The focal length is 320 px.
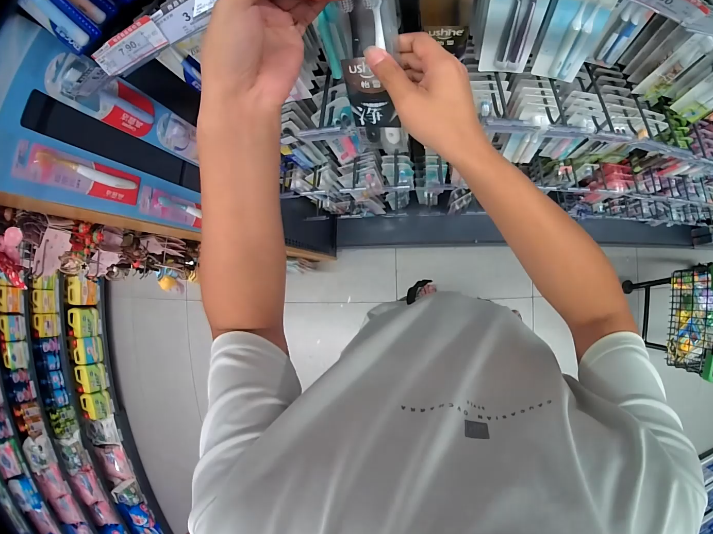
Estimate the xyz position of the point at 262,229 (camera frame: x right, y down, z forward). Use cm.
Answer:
(-7.3, -2.8, 23.3)

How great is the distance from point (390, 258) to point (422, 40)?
1197 millimetres

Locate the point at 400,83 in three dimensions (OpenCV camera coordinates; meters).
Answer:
(0.029, -0.148, 0.223)

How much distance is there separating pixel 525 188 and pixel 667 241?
155.3cm

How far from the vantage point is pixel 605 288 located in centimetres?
22.9

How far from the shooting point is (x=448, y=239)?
132.8 centimetres

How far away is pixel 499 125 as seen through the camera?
0.362 metres

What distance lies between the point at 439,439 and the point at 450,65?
0.279m

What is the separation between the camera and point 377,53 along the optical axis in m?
0.223

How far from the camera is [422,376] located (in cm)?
26.0

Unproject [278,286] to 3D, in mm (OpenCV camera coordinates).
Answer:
(-74, 18, 291)

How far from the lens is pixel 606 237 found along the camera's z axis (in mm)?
1077

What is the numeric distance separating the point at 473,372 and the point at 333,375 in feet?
0.409

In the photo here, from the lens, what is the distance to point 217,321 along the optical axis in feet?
0.915

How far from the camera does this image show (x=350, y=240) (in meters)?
1.385

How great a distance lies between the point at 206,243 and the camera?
0.784 feet
